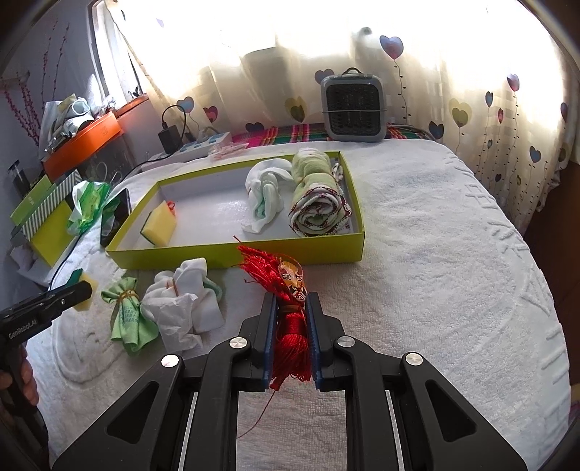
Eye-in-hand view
**Question:** Say which is nearer to the lens: the small painted mask located at (292,278) or the rolled green cloth located at (317,196).
**Answer:** The small painted mask.

**Question:** How far into the scene is the point at (109,279), counting from the camera?
**Answer:** About 220 millimeters.

**Question:** distance from camera to the point at (344,414)?
**Answer:** About 103 millimeters.

**Question:** please estimate depth for the small grey heater located at (353,105)
**Answer:** About 324 millimeters.

